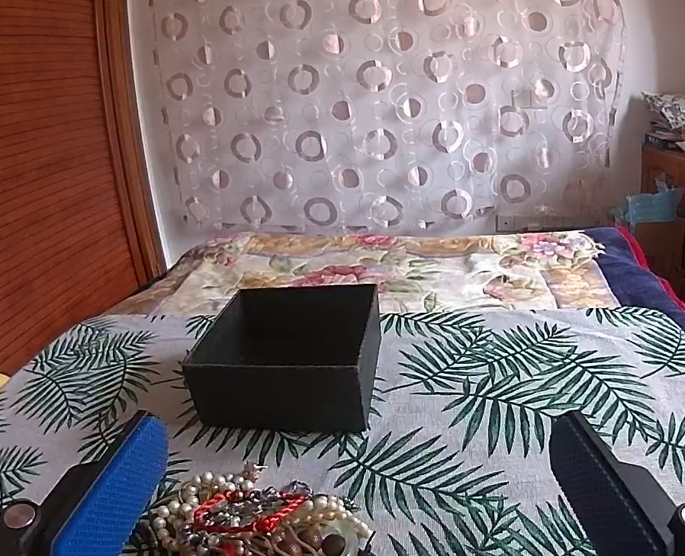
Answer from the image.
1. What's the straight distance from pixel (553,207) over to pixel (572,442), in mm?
2171 millimetres
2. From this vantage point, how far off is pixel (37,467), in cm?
29.0 centimetres
